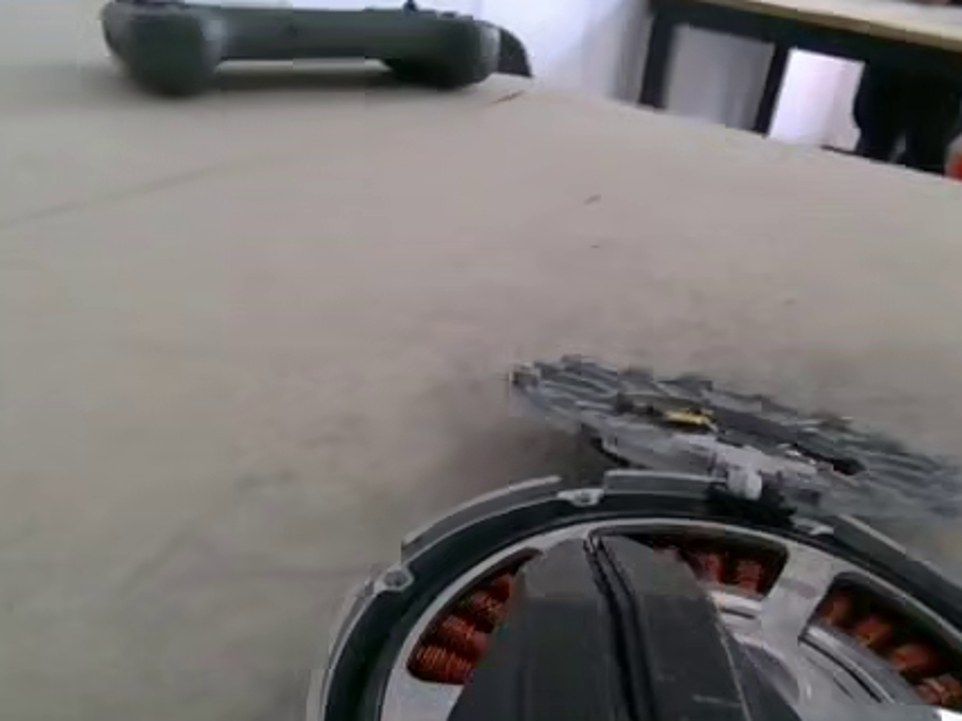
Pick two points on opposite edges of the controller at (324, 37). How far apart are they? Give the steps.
True span ≈ 20.8 cm
Edge pixels: (101, 21), (497, 50)
Apparent span = sqrt((497 - 101)^2 + (50 - 21)^2) = 397 px
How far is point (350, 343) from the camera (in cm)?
22.3
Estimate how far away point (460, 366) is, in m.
0.220
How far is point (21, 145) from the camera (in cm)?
32.7
